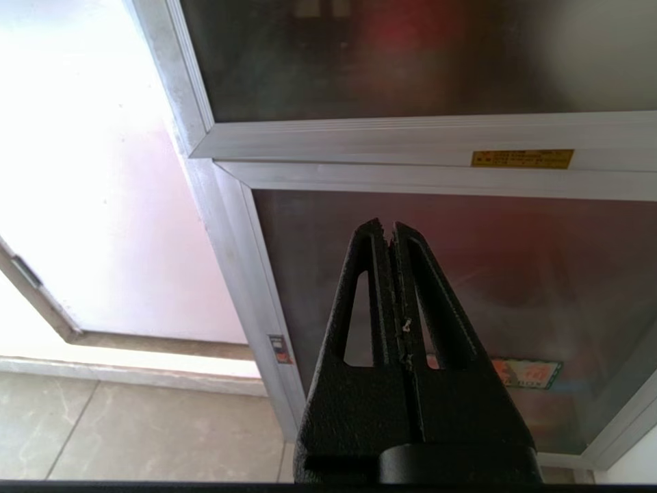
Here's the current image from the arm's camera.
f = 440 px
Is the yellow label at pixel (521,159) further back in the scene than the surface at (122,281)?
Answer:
no
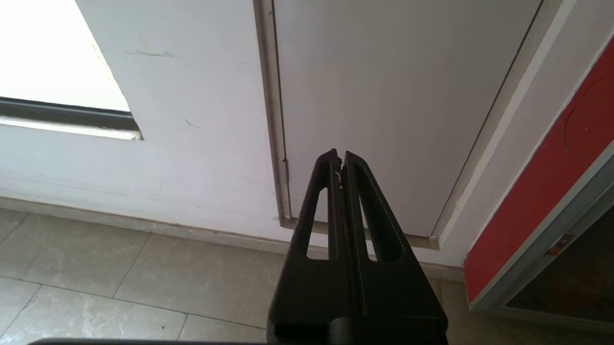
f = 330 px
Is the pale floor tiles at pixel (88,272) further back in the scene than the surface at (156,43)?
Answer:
yes
